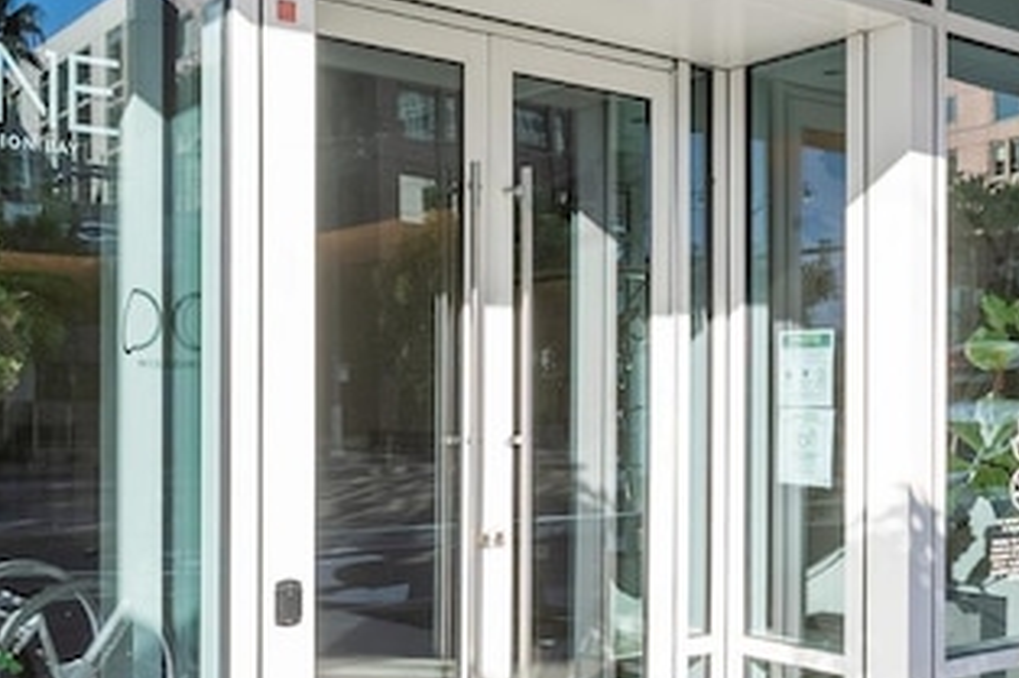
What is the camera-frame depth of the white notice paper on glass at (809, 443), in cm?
434.0
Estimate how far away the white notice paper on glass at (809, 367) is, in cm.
432.8
